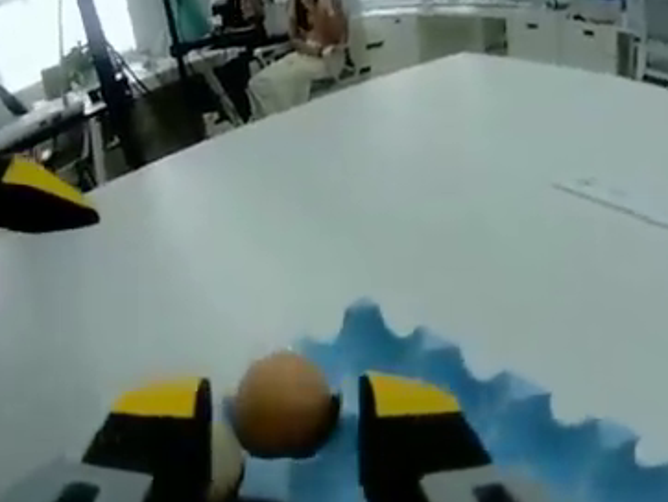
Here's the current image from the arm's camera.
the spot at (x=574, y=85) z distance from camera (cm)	57.8
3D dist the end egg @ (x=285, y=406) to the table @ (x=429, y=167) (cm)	30.6
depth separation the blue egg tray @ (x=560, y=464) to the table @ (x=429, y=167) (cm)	26.4
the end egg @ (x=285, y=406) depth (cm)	13.8
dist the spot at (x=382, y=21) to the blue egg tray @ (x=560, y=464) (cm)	337.7
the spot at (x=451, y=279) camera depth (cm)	24.7
